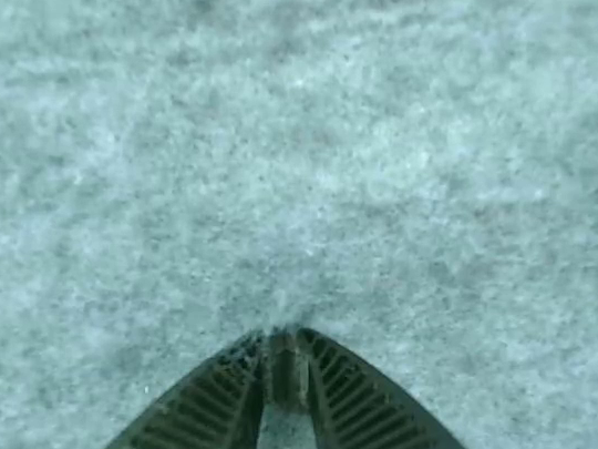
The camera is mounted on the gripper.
[request] Tell me how far into the scene point (x=291, y=380) sits, measured from the camera.
[reply] ~11.3 centimeters.
[request] How far does the camera sit from point (x=353, y=115)?
[reply] ~11.3 centimeters.
[request] What's the distance to point (x=224, y=384) from the camera position?
[reply] ~9.8 centimeters.
[request] Depth-wise, point (x=199, y=154) or point (x=137, y=442): which comes first?
[reply] Point (x=137, y=442).
